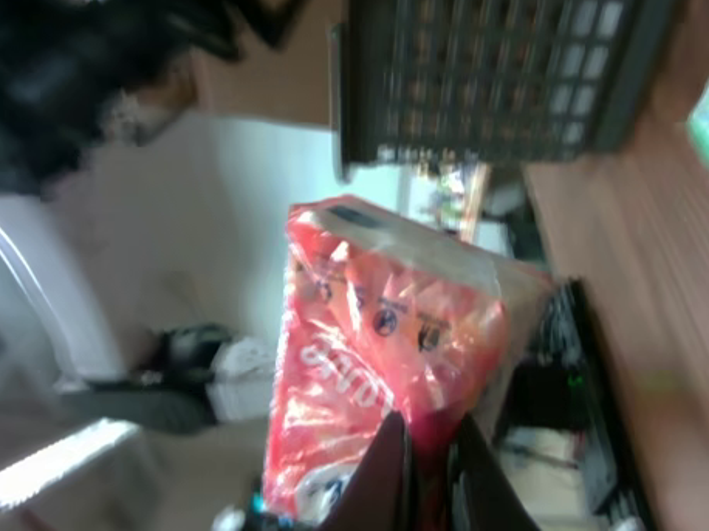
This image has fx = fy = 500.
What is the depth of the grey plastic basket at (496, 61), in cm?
44.8
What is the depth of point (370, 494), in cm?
6.3
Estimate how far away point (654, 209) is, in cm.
41.9
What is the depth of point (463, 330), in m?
0.093
